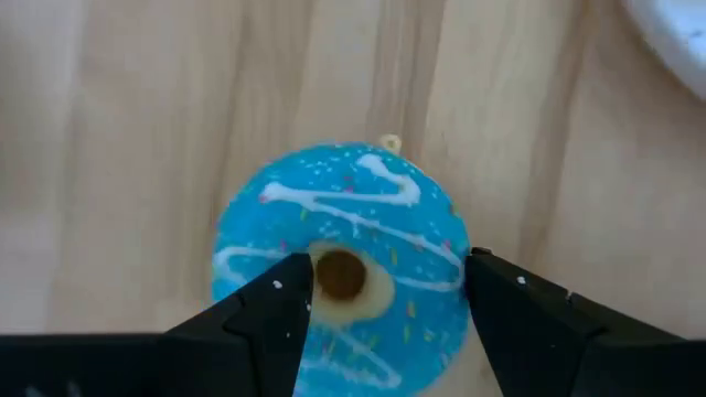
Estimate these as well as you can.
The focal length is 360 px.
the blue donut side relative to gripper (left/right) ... left
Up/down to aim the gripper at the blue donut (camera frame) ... up
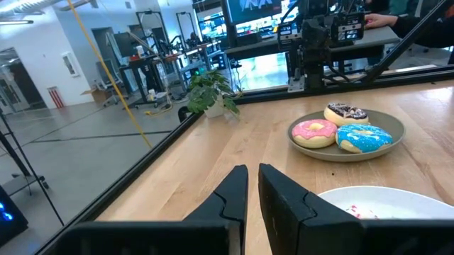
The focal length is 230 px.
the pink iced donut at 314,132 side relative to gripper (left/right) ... right
